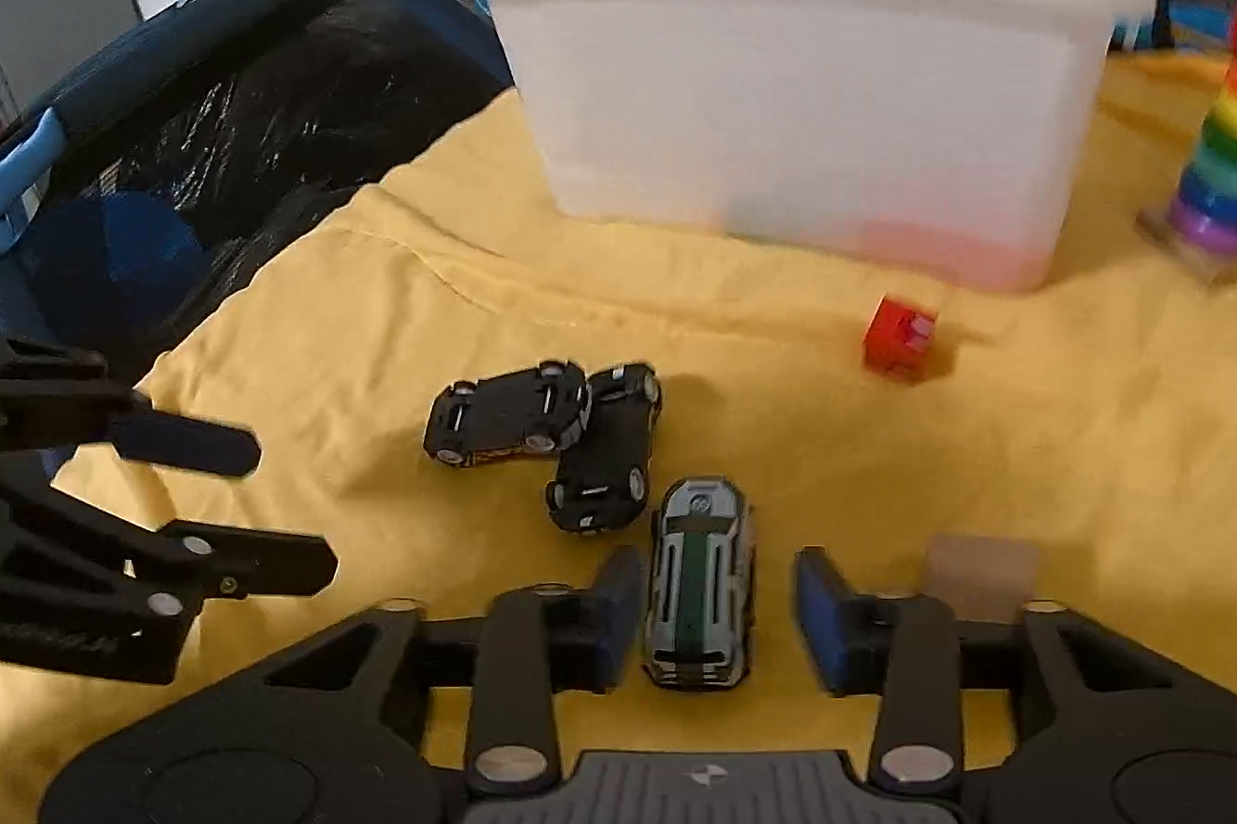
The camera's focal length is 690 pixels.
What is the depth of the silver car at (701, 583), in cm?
15.9
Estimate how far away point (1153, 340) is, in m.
0.240
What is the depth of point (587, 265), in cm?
30.3
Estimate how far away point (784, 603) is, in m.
0.189
